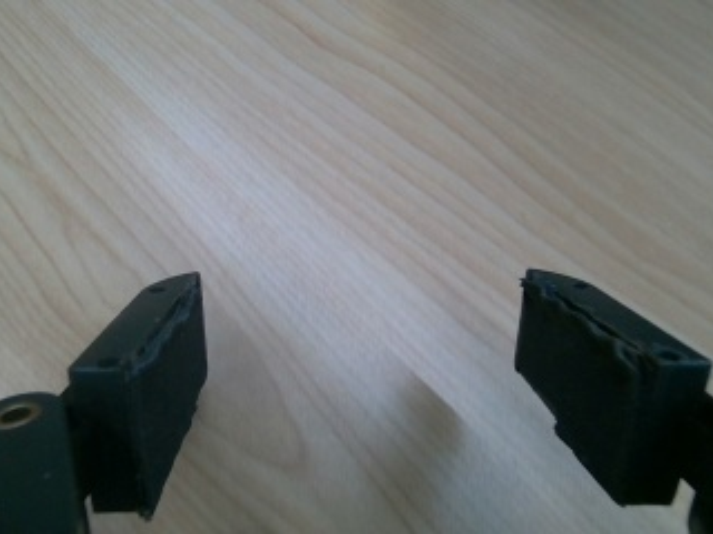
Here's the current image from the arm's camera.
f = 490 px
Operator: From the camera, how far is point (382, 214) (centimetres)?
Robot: 14.5 cm
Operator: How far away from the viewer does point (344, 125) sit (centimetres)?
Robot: 16.0 cm
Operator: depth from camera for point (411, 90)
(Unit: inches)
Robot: 7.0 in
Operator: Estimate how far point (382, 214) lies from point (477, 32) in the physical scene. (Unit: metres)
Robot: 0.116 m
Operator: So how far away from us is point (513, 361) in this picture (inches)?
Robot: 5.2 in
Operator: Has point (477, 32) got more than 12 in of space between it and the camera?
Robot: no
